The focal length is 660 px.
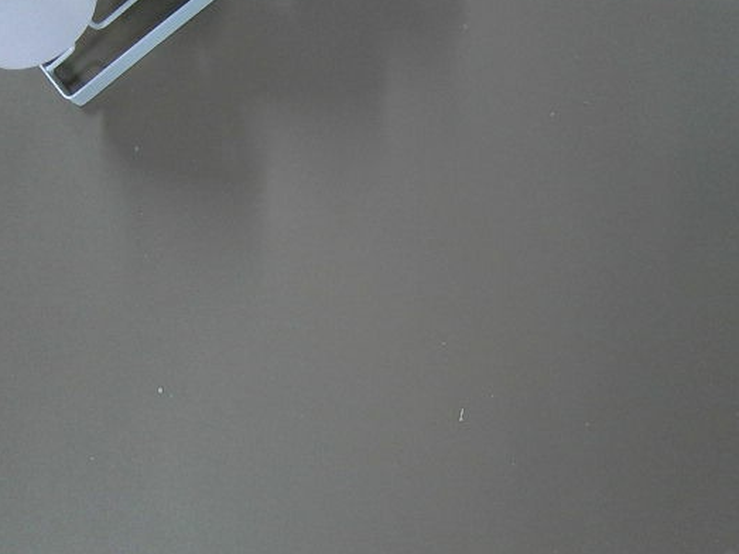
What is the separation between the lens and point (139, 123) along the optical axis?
1.412ft

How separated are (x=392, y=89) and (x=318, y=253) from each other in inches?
4.50

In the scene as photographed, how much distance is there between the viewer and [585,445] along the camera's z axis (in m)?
0.393

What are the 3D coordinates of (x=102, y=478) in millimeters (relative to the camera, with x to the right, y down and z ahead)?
(-165, 125, 418)

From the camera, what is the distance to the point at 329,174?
0.417 metres

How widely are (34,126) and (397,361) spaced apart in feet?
0.919

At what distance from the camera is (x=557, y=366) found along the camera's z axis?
1.303 feet

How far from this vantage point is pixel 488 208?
0.407 meters

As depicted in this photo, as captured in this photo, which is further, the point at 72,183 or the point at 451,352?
the point at 72,183

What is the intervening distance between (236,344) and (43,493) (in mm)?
152

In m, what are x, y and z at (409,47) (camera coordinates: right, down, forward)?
(0.025, -0.147, 0.417)

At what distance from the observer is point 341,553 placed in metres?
0.402

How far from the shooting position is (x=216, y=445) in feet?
1.356

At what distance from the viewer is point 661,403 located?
390 millimetres

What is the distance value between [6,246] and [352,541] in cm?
28.8

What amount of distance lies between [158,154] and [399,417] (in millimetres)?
226

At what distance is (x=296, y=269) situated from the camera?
0.415 meters

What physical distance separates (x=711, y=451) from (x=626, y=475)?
53mm

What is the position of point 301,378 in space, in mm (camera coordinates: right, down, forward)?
(-42, 63, 411)
